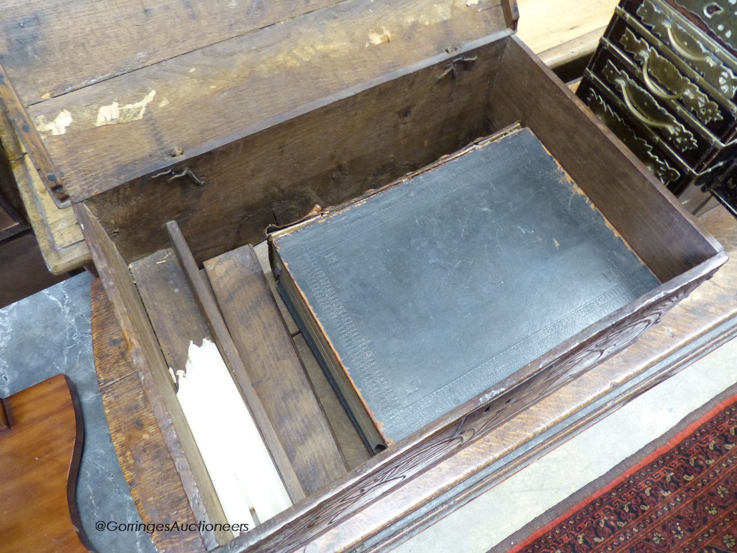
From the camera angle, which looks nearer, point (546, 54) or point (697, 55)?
point (697, 55)

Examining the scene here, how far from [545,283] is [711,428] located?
2.34 ft

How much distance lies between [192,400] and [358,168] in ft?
1.79

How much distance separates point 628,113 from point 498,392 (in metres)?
0.62

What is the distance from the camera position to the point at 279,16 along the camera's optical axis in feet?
2.87

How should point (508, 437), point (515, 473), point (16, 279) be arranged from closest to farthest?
point (508, 437)
point (515, 473)
point (16, 279)

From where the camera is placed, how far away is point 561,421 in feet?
3.40

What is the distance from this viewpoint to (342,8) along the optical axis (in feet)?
2.99

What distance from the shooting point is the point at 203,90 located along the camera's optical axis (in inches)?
33.0

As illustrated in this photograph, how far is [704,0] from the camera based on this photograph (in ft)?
2.60

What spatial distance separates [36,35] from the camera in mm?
747

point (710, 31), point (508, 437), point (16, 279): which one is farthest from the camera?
point (16, 279)

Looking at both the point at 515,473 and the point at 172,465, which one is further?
the point at 515,473

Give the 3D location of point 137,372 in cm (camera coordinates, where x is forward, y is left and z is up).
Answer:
(81, 34, -14)

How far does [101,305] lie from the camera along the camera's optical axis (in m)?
0.99

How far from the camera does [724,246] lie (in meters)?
1.10

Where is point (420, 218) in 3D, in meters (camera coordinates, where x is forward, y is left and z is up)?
(0.97, -0.09, 0.10)

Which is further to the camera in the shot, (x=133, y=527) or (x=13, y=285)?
(x=13, y=285)

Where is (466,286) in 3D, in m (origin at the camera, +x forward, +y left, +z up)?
(0.92, -0.16, -0.02)

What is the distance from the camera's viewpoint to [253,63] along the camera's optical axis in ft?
2.83

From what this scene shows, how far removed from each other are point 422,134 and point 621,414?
0.77 metres

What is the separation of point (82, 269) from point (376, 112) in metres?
0.75

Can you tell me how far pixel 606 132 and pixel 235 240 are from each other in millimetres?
694
